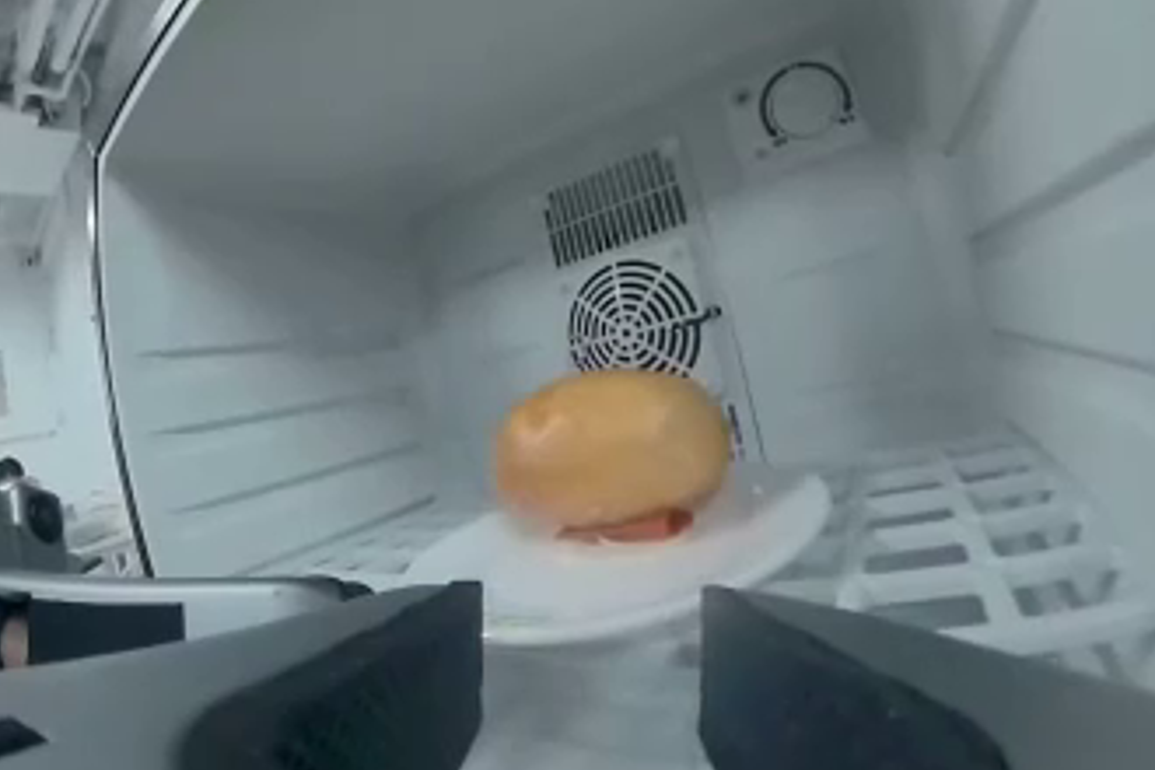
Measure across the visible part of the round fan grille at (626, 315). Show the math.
Real size: about 7.9 cm
Endpoints: (572, 313), (705, 318)
Apparent size = sqrt((705 - 572)^2 + (318 - 313)^2) = 133 px
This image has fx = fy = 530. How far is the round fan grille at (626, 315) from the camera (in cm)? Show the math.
Distance from the camera = focal length * real size / apparent size = 530 * 7.9 / 133 = 31.5 cm
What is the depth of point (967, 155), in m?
0.16
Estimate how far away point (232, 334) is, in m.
0.26
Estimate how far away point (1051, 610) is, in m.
0.08
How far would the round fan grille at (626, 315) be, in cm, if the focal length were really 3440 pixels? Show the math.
Distance from the camera = focal length * real size / apparent size = 3440 * 7.9 / 133 = 204.3 cm
